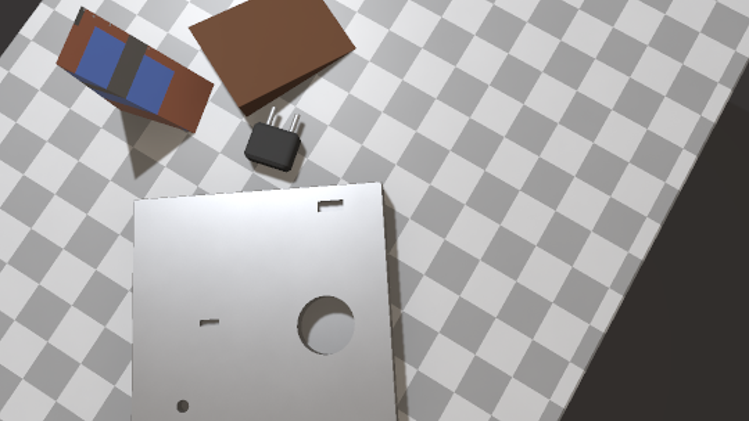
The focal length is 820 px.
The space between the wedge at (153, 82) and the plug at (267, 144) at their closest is 1.8 inches.
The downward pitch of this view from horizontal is 81 degrees.
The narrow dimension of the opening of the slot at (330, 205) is 0.3 inches.
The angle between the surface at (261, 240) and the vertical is 90 degrees.
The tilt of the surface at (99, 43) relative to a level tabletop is 61 degrees.
